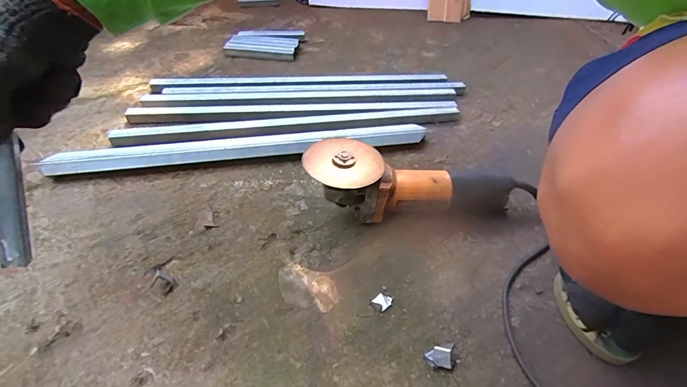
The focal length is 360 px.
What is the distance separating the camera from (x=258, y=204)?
51.9cm

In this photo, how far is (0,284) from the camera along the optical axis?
406 millimetres

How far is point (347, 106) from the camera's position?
2.242 feet

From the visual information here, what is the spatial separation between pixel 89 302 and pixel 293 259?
0.744 feet

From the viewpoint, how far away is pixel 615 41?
103.9 cm

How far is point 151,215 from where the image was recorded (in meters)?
0.491

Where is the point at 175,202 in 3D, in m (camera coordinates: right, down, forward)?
(-0.238, 0.013, 0.511)

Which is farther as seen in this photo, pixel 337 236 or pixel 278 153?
pixel 278 153

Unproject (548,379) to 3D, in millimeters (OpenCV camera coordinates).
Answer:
(210, 191, 370)

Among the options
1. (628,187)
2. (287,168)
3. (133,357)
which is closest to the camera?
(628,187)

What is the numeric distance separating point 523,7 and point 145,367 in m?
1.351

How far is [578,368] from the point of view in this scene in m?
0.379

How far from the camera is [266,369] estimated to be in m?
0.361

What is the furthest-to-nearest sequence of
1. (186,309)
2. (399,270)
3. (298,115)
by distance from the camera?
1. (298,115)
2. (399,270)
3. (186,309)

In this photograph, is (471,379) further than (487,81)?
No

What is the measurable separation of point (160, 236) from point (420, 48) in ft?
2.564

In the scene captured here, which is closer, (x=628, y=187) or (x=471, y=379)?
(x=628, y=187)

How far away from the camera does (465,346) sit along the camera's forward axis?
1.277ft

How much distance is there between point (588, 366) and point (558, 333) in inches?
1.56

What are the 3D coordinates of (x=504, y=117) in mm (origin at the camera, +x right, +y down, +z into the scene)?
(321, -151, 720)

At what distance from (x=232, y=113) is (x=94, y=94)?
289 millimetres

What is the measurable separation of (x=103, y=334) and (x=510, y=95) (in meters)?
0.820

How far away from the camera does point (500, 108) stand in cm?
74.7
